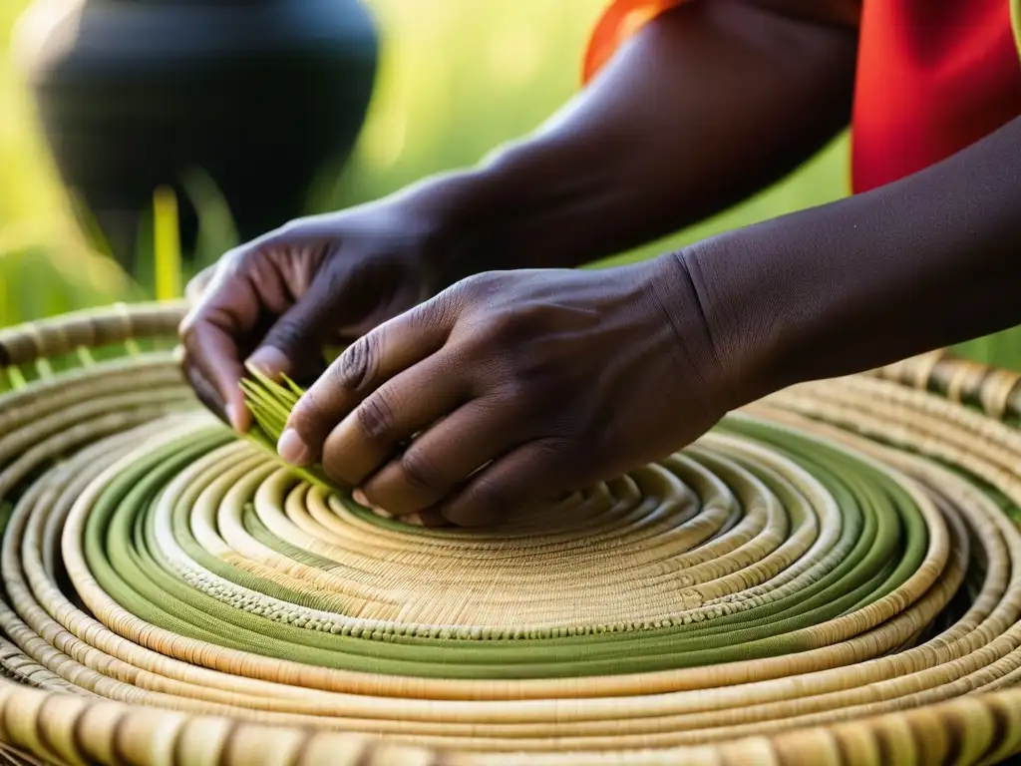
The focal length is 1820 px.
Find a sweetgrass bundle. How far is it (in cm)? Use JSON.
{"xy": [275, 417], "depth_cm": 62.6}
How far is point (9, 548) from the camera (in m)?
0.623
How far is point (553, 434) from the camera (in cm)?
56.8
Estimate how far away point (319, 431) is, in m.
0.593
